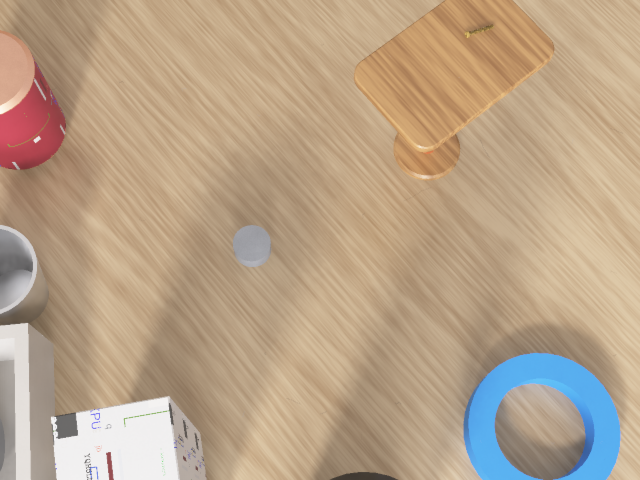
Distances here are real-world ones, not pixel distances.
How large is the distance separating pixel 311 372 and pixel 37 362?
209 millimetres

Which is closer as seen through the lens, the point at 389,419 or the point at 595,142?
the point at 389,419

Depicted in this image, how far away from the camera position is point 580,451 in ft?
2.438

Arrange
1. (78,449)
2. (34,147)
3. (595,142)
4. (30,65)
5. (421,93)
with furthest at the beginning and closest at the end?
(595,142)
(34,147)
(30,65)
(421,93)
(78,449)

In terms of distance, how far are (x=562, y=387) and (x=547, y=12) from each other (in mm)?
342

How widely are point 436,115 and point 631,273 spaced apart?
250 millimetres

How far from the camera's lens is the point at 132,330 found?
76.5cm

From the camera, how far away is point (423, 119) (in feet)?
2.139

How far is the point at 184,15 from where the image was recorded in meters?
0.853

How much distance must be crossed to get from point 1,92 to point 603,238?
492mm

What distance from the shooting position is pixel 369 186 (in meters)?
0.807

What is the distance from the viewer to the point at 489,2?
68.1cm

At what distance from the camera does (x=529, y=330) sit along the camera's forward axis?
77.2 cm

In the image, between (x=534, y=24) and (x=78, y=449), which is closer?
(x=78, y=449)

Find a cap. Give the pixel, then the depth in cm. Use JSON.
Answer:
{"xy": [252, 246], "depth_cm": 77.1}

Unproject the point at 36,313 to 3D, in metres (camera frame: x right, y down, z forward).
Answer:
(-0.223, 0.058, 0.753)

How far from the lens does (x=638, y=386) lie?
760 millimetres

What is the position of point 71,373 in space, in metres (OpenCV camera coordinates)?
(-0.196, 0.105, 0.753)
